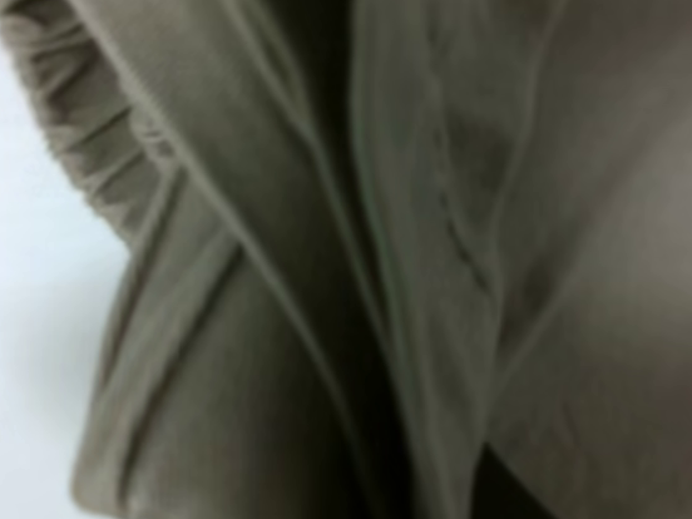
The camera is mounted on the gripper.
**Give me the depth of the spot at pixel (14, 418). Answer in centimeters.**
It's roughly 17.2 cm from the lens.

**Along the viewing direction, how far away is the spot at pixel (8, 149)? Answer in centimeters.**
The camera is 15.8 cm from the spot at pixel (8, 149).

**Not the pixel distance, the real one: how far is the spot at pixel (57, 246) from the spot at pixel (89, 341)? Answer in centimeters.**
approx 2.3 cm

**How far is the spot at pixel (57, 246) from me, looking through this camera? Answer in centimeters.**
Somewhere near 16.6 cm.

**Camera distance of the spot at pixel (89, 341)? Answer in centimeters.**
Approximately 17.2 cm.

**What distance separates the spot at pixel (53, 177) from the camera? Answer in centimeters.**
16.2 cm.

